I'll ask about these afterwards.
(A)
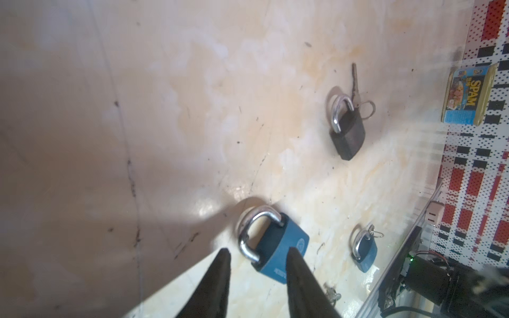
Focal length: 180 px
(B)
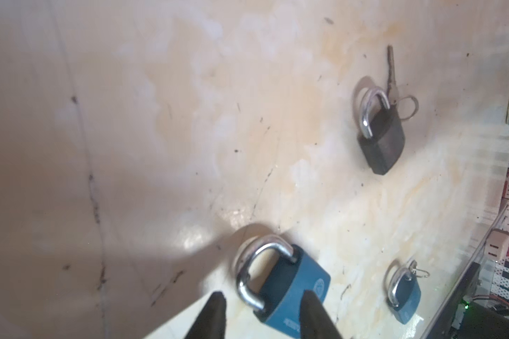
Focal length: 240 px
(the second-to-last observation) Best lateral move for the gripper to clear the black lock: left.
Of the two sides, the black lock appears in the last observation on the right.
